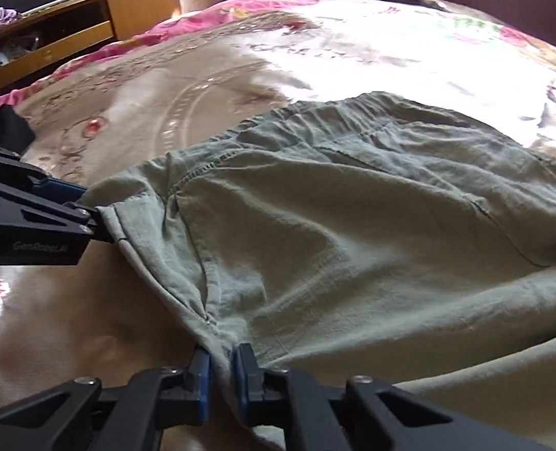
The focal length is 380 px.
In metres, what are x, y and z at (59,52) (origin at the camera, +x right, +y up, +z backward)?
(-0.700, 0.607, -1.029)

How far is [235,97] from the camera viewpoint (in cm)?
38.5

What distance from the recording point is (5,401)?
0.454 ft

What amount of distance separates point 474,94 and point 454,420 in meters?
0.465

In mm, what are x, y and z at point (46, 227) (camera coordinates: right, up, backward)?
(-94, 1, -135)

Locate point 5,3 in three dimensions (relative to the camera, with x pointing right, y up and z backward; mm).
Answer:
(-1002, 920, -1015)

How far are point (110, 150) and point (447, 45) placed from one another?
63.3 centimetres

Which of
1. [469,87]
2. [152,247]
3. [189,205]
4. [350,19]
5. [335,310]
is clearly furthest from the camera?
[350,19]

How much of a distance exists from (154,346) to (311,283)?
3.14 inches

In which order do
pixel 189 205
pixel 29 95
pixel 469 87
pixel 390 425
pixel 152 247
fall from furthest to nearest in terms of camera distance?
pixel 29 95
pixel 469 87
pixel 189 205
pixel 152 247
pixel 390 425

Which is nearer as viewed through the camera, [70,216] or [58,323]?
[70,216]

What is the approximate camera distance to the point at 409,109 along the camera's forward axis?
26.6 cm

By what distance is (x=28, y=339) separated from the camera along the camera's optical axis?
0.170 metres

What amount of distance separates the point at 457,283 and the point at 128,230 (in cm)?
15.8

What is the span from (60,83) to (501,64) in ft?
2.622

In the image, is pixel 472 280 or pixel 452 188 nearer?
pixel 472 280

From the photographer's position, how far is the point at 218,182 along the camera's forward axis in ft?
0.665

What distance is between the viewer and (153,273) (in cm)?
16.3

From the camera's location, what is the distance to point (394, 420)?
0.217 ft

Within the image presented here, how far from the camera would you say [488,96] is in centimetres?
42.0

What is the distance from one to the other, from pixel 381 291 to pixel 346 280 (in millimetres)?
16

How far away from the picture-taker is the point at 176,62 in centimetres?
49.2

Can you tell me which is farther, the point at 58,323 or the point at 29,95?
the point at 29,95
